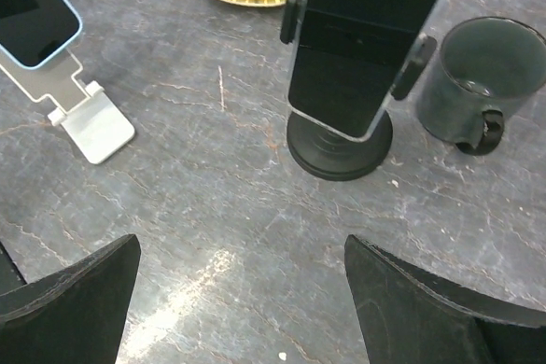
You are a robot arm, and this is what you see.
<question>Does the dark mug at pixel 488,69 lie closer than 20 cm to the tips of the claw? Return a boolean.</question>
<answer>False</answer>
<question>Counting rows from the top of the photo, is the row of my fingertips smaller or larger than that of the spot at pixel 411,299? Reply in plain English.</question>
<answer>The row number is smaller for the fingertips.</answer>
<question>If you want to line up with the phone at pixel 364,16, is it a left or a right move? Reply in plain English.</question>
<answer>In the photo, the phone at pixel 364,16 is found to the right of the gripper.</answer>
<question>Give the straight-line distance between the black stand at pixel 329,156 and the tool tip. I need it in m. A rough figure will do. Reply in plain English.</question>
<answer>Straight-line range from the fingertips to the black stand at pixel 329,156: 0.25 m.</answer>
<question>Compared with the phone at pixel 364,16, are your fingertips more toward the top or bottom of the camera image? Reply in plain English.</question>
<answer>The fingertips are closer to the bottom edge than the phone at pixel 364,16.</answer>
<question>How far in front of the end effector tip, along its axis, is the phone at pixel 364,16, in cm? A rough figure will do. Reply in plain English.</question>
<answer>The gripper's remaining advance to be level with the phone at pixel 364,16 is 13 cm.</answer>
